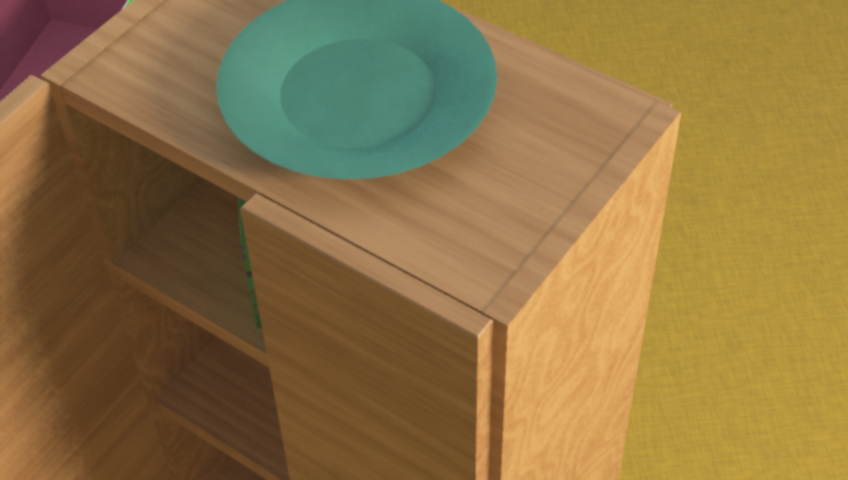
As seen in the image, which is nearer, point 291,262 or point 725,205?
point 291,262

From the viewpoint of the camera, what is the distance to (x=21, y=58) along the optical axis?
1.865 meters

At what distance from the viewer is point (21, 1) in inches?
72.17

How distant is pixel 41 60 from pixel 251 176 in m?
1.178

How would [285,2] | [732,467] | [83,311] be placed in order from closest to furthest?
[285,2] < [83,311] < [732,467]

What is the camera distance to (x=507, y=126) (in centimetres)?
80.3

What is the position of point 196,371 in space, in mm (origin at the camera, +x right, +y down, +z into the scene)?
(-181, 105, 1110)

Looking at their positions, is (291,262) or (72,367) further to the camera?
(72,367)

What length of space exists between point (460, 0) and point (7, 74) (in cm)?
61.7

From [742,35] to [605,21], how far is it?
0.184m

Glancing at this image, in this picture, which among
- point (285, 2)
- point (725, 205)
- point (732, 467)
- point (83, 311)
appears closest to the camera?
point (285, 2)

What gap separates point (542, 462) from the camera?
0.894m

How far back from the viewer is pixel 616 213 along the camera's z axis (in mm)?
787

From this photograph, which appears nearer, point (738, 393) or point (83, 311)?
point (83, 311)

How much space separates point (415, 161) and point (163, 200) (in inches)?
11.02

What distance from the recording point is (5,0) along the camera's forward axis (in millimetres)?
1795

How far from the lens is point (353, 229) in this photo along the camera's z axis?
0.755m

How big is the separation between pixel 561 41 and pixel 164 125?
1.134m

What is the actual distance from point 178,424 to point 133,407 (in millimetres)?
67

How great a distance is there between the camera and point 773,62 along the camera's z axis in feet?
6.034

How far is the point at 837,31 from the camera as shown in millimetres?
1875

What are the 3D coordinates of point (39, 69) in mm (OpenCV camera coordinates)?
(-511, -227, 1854)

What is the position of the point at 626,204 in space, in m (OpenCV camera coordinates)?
(0.116, -0.020, 0.796)
